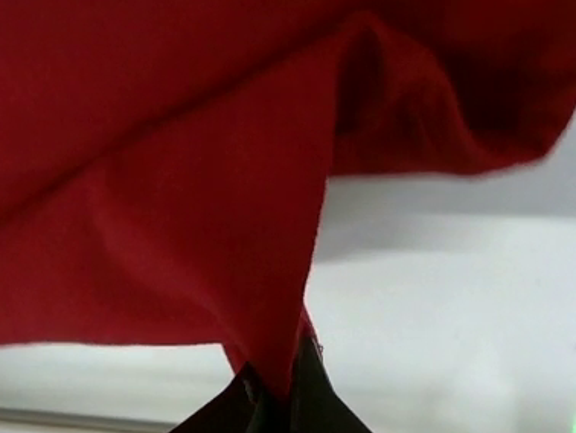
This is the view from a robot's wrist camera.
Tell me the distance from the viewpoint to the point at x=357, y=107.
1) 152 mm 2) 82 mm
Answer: 1) 152 mm
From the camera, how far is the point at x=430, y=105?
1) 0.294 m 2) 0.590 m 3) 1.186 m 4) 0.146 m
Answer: 4) 0.146 m
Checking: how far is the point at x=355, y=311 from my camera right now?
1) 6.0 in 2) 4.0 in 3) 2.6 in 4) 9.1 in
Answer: 4) 9.1 in
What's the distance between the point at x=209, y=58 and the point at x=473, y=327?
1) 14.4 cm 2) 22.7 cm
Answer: 1) 14.4 cm
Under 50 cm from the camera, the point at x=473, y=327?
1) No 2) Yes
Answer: 2) Yes
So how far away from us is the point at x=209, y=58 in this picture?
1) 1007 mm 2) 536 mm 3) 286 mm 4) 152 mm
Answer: 4) 152 mm
